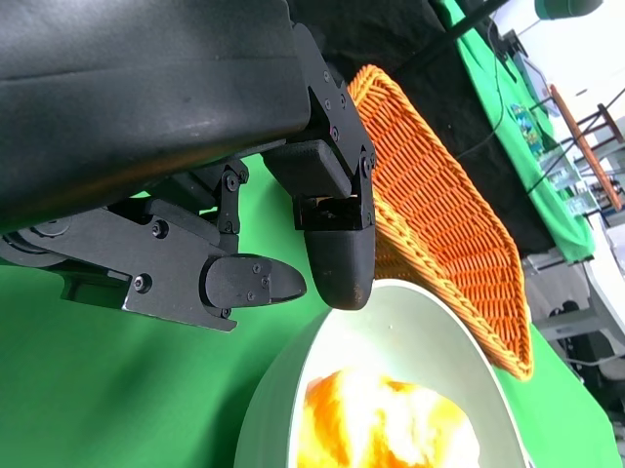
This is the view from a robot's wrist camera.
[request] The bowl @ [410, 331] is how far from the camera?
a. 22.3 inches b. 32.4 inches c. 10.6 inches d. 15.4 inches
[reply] c.
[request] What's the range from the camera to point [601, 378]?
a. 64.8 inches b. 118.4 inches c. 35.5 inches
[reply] a.
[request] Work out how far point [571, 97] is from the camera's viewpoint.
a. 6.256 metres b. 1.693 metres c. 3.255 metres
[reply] b.
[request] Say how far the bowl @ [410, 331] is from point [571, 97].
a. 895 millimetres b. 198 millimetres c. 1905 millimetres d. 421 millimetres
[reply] c.
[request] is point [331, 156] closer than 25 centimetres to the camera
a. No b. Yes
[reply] b.
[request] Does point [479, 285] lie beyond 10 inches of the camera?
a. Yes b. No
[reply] a.
